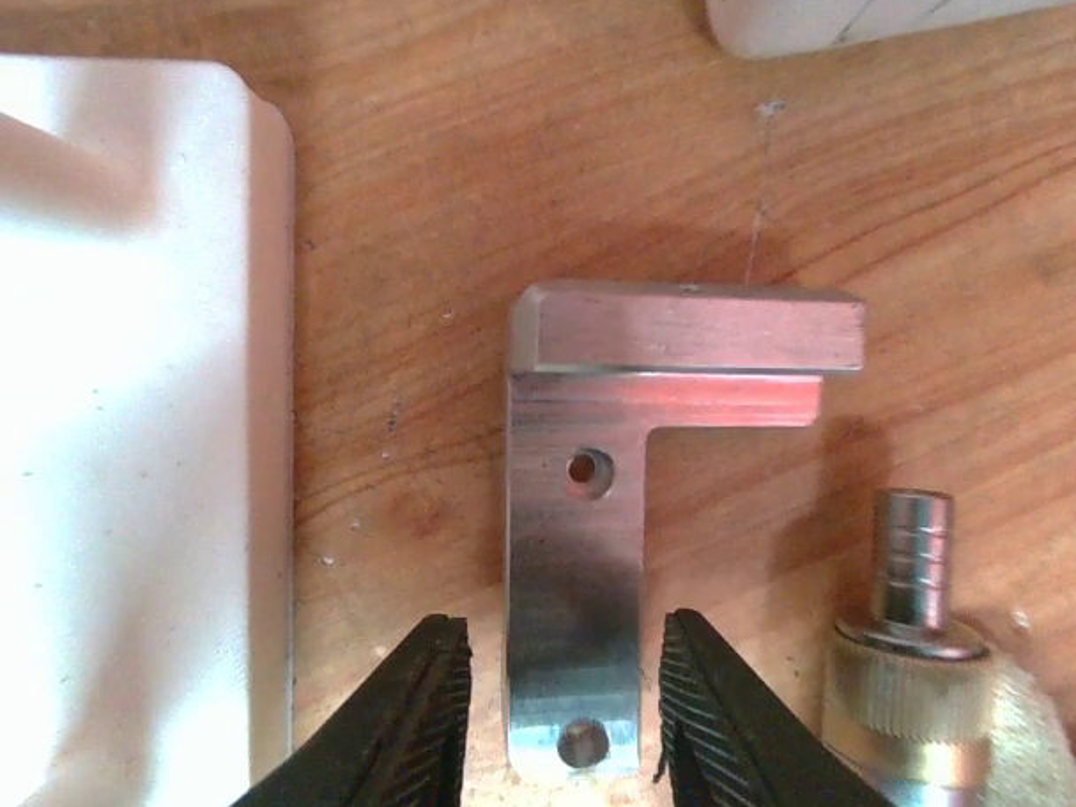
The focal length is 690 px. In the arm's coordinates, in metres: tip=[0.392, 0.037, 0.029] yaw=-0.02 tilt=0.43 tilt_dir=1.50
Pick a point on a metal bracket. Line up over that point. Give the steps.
Metal bracket: pixel (611, 363)
Spot straight below the gripper: (566, 638)
Offset right in the picture ≈ 0.006 m
Offset up in the picture ≈ 0.039 m
Picture right, in the arm's axes = (cos(yaw), sin(yaw)) = (cos(-0.02), sin(-0.02)) = (1.000, -0.020)
Picture up, in the arm's axes = (-sin(yaw), cos(yaw)) = (0.020, 1.000)
Move = offset right × picture right + offset up × picture up = 0.006 × (1.000, -0.020) + 0.039 × (0.020, 1.000) = (0.007, 0.039) m
New position = tip + move = (0.392, 0.037) + (0.007, 0.039) = (0.399, 0.076) m
Distance to move = √(0.007² + 0.039²) = 0.040 m
Lined up before the move (within 0.02 m)? 0.040 ≥ 0.02, so no
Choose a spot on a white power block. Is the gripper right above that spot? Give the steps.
White power block: pixel (147, 172)
Spot straight below the gripper: (566, 638)
Offset right in the picture ≈ -0.054 m
Offset up in the picture ≈ 0.065 m
Picture right, in the arm's axes = (cos(yaw), sin(yaw)) = (cos(-0.02), sin(-0.02)) = (1.000, -0.020)
Picture up, in the arm's axes = (-sin(yaw), cos(yaw)) = (0.020, 1.000)
Move = offset right × picture right + offset up × picture up = -0.054 × (1.000, -0.020) + 0.065 × (0.020, 1.000) = (-0.053, 0.066) m
New position = tip + move = (0.392, 0.037) + (-0.053, 0.066) = (0.339, 0.103) m
Distance to move = √((-0.053)² + 0.066²) = 0.085 m
Lined up (within 0.02 m)? 0.085 ≥ 0.02, so no
